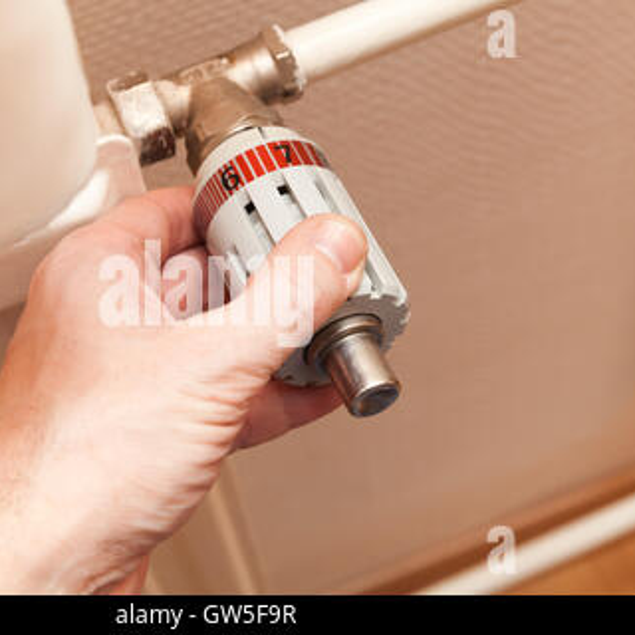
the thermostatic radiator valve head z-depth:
377 mm
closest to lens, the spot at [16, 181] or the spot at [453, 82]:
the spot at [16, 181]
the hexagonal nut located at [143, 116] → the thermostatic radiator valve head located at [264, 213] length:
59 mm
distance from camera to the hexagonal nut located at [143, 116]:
404 mm
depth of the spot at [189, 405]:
394 mm
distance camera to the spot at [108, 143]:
399 mm
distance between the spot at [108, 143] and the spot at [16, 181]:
52 mm
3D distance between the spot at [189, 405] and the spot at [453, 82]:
199 mm
